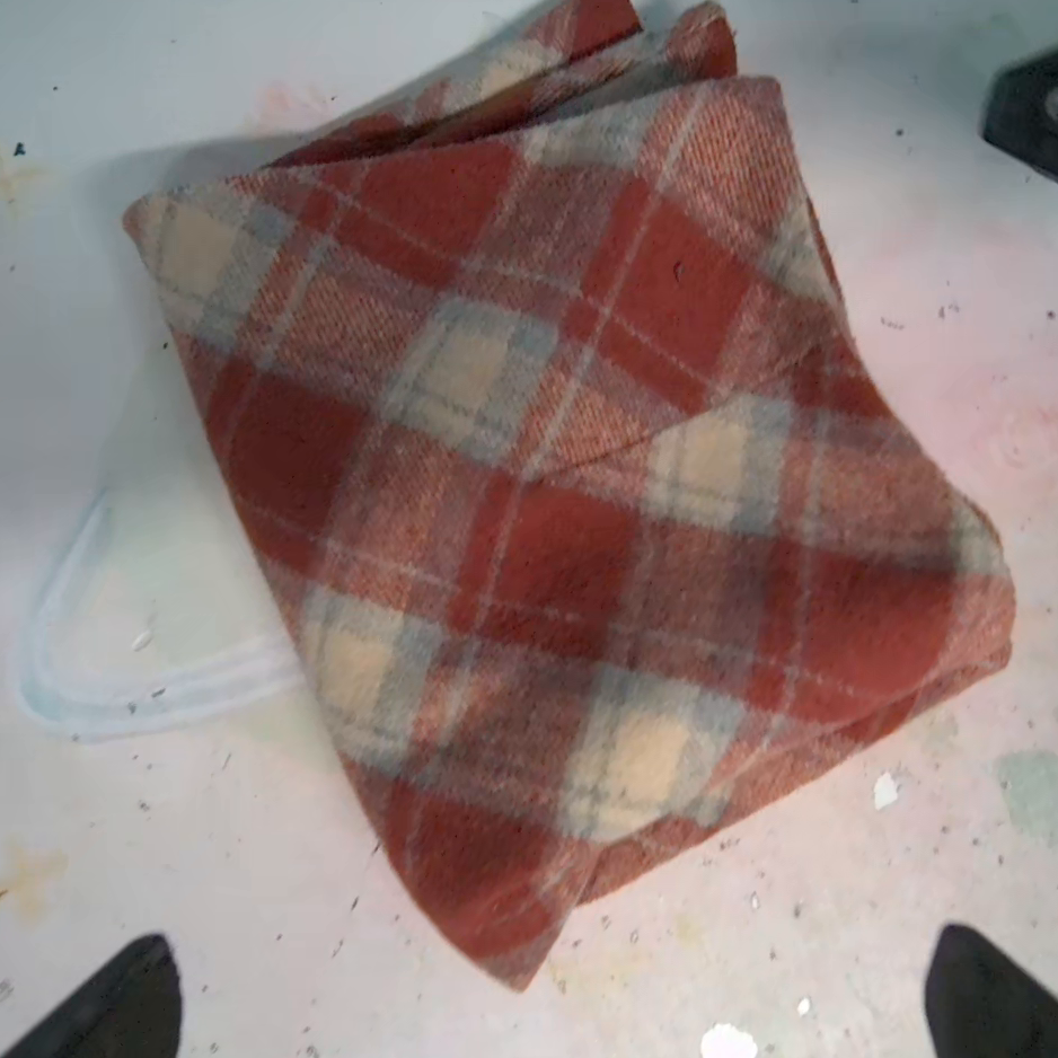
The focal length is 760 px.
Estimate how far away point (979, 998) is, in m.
0.08
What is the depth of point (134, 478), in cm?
25.5
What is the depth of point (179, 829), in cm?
24.2
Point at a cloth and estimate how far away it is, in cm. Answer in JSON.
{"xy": [632, 572], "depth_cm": 23.3}
